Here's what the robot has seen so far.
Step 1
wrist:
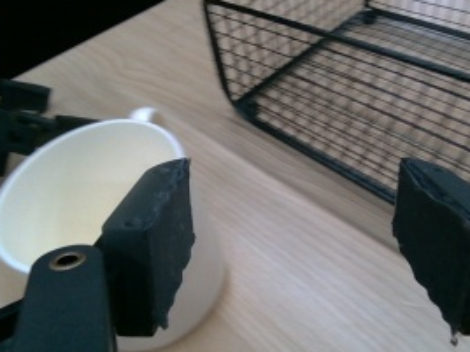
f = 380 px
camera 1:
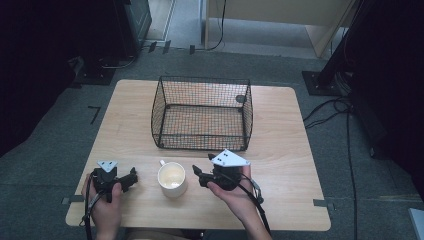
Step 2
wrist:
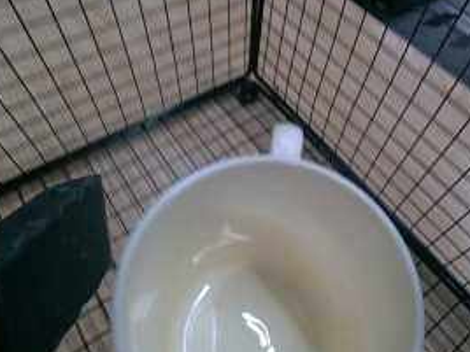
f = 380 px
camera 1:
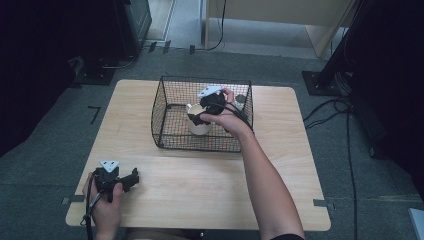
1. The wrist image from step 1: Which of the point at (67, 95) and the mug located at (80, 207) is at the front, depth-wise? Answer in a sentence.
Between the point at (67, 95) and the mug located at (80, 207), the one closer to the camera is the mug located at (80, 207).
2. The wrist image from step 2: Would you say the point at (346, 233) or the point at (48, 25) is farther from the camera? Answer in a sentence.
Given the point at (346, 233) and the point at (48, 25), the farther one from the lens is the point at (48, 25).
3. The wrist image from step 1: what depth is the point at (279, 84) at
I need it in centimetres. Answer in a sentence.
The estimated depth of the point at (279, 84) from the camera is 33.2 cm.
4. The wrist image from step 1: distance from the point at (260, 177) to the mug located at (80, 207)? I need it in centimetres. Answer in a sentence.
The direct distance between the point at (260, 177) and the mug located at (80, 207) works out to 11.8 cm.
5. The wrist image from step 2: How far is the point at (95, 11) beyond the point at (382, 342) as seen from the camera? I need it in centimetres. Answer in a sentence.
The depth offset of the point at (95, 11) relative to the point at (382, 342) is 20.6 cm.
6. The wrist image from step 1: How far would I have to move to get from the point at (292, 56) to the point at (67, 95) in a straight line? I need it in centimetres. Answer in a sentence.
The segment joining the point at (292, 56) and the point at (67, 95) has a length of 22.0 cm.
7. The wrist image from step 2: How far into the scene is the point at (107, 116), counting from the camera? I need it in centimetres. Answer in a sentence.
The point at (107, 116) sits 25.8 cm from the camera.
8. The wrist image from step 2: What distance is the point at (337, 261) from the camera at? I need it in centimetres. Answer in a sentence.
From where the picture was taken, the point at (337, 261) is about 13.6 cm away.
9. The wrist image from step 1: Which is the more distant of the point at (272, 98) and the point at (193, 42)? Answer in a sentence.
Between the point at (193, 42) and the point at (272, 98), the one that lies farther from the camera is the point at (193, 42).
